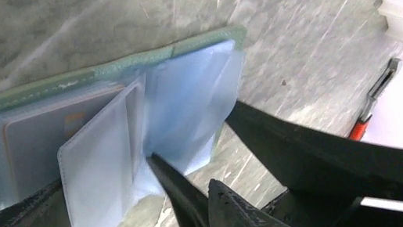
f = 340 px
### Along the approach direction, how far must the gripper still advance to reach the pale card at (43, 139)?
around 0.6 centimetres

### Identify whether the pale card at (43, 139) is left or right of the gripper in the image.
left

